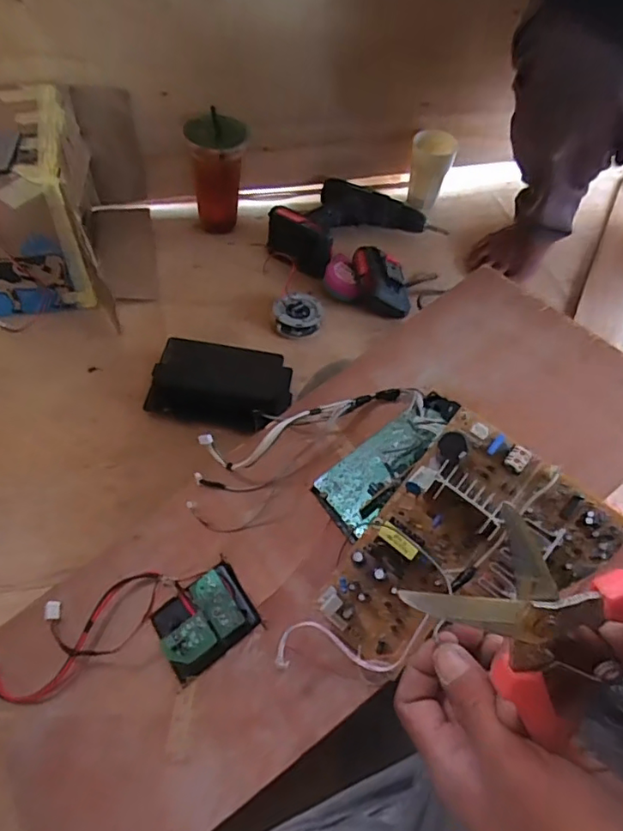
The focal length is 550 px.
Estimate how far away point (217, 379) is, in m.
0.647
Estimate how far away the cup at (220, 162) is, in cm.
82.5
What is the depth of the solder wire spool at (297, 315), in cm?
76.8
